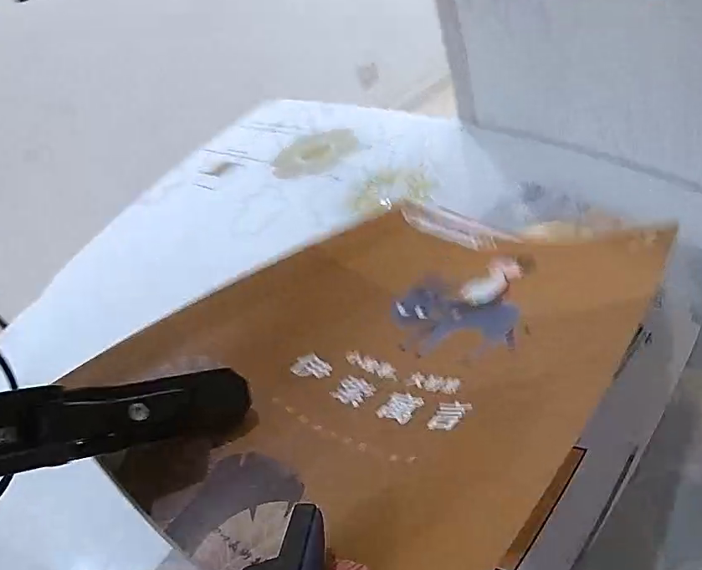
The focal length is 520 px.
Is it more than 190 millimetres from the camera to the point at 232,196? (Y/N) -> Y
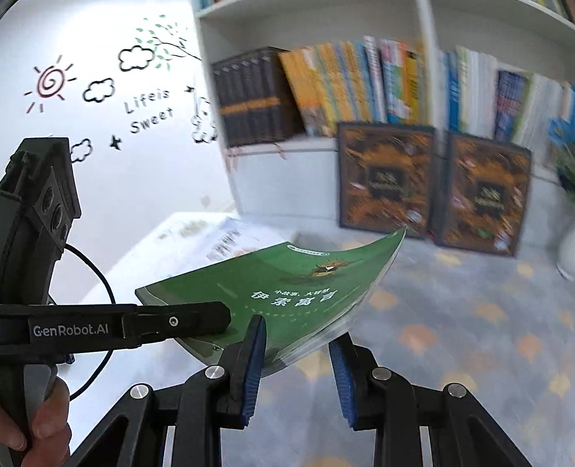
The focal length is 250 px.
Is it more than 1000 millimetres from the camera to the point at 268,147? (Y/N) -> N
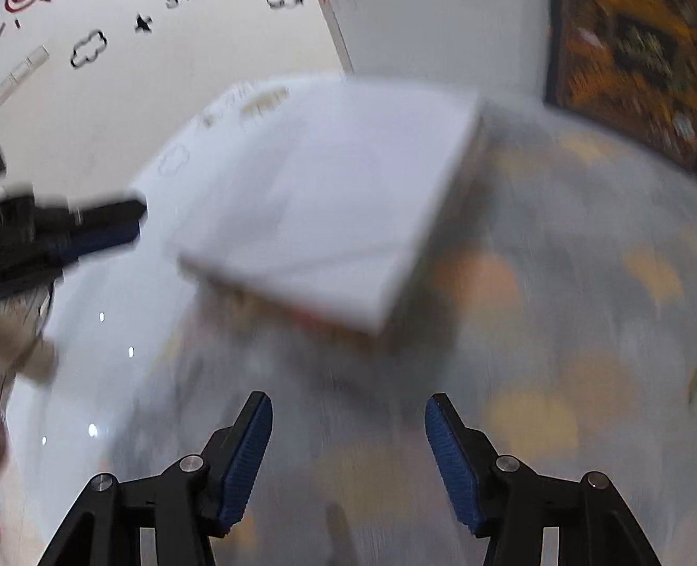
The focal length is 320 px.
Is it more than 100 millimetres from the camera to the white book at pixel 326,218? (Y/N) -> Y
